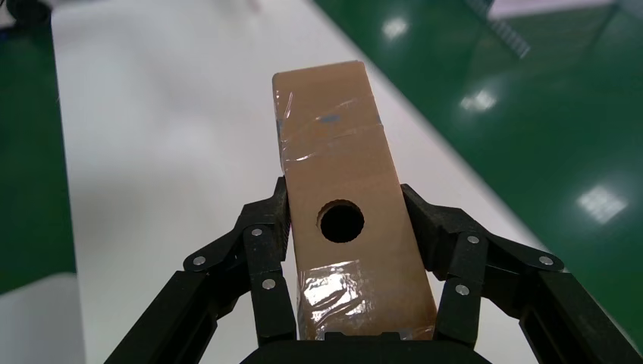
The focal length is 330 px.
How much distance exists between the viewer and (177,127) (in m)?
0.515

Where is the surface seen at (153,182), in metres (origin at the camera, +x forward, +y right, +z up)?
(0.462, -0.239, 0.005)

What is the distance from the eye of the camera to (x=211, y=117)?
52.5cm

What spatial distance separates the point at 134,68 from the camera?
59.1 centimetres

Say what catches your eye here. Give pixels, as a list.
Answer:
- box (344, 197)

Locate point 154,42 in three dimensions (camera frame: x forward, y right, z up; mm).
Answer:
(629, -324, 274)

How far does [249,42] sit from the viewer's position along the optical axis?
62.4cm

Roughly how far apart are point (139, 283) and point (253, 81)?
14.12 inches

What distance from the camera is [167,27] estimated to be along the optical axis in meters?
0.654

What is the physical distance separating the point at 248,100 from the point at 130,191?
0.738ft

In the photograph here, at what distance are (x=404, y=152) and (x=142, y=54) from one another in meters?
0.511

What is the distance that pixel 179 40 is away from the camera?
631 mm

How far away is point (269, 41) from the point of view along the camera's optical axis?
62.5cm

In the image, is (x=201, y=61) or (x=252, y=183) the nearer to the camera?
(x=252, y=183)

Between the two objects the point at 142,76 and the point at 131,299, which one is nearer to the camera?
the point at 131,299

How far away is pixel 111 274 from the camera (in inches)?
15.62

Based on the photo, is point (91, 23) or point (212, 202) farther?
point (91, 23)

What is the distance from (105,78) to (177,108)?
164mm
